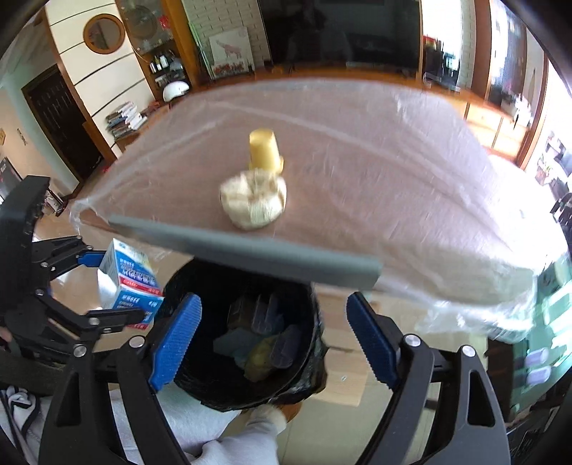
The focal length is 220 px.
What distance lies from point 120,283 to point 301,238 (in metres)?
0.15

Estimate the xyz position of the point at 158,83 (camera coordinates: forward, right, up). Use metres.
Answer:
(1.659, -1.257, 1.704)

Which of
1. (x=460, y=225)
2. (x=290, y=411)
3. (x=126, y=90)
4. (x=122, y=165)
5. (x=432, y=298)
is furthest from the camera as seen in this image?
(x=126, y=90)

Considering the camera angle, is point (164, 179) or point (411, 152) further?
point (164, 179)

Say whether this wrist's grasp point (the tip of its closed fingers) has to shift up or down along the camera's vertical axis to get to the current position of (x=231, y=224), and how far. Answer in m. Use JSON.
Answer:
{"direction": "up", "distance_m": 0.053}

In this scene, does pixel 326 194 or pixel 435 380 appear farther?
pixel 326 194

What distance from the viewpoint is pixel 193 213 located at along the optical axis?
0.22 m

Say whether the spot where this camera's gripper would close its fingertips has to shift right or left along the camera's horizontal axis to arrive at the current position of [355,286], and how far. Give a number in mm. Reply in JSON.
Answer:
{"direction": "right", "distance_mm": 58}

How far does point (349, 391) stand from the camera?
14.71 inches

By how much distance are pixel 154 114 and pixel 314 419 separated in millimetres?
2381

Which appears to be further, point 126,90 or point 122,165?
point 126,90

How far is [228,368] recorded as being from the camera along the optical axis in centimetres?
35.2

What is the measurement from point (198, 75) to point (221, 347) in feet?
7.71

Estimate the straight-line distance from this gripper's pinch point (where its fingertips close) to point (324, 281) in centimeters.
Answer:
4.8

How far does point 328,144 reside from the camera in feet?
0.79

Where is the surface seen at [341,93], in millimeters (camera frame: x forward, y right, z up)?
(336, 125, 282)

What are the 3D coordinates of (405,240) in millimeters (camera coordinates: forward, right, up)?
(159, 106, 1)

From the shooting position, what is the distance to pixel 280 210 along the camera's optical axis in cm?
18.7

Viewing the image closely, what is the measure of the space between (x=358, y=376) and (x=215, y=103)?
672 mm

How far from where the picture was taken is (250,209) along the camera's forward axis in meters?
0.17

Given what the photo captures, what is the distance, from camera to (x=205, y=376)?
0.933ft

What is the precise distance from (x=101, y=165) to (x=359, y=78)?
346.8cm

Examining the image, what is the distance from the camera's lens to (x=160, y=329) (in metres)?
0.08

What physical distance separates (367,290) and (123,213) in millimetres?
300

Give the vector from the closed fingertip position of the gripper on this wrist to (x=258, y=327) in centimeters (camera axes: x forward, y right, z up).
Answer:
(24.4, -3.2, -11.6)

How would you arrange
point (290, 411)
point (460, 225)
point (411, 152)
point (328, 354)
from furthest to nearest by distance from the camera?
1. point (290, 411)
2. point (328, 354)
3. point (411, 152)
4. point (460, 225)

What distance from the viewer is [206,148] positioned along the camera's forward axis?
0.28 meters
